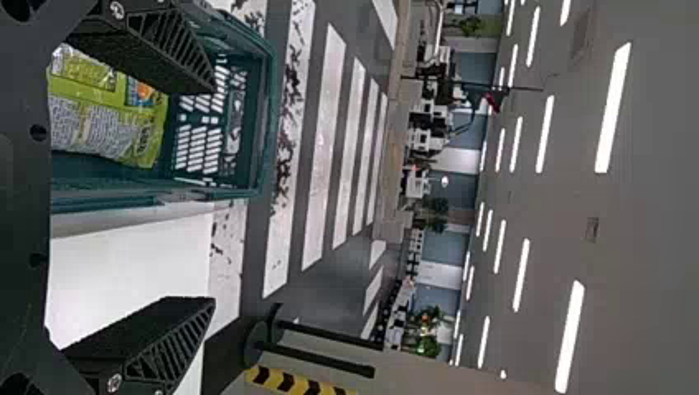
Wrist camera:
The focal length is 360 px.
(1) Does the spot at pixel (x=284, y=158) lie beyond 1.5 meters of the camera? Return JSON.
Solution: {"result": true}
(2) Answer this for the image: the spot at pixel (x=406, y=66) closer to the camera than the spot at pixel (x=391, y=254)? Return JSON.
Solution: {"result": true}
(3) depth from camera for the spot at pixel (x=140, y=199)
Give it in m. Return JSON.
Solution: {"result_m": 0.30}
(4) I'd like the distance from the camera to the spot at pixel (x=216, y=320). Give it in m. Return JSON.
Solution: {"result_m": 2.06}
